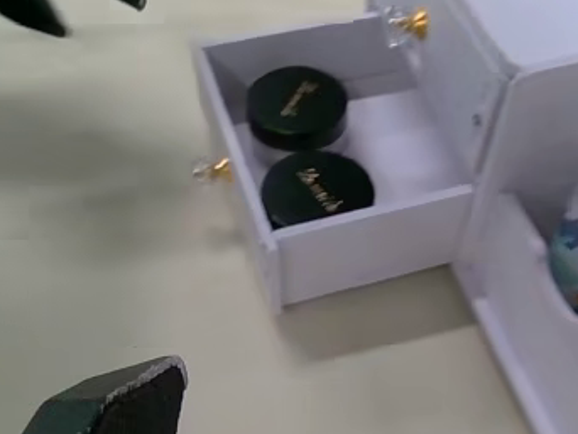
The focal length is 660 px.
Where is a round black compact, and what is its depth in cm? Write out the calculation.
Pixel: (294, 102)
Edge pixels: (249, 119), (347, 102)
Span in pixels = sqrt((347 - 249)^2 + (119 - 102)^2) = 99 px
Physical span: about 5.1 cm
Distance = focal length * physical span / span in pixels = 660 * 5.1 / 99 = 34.0 cm
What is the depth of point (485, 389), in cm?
30.6
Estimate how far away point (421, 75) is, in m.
0.311
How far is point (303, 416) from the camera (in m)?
0.290
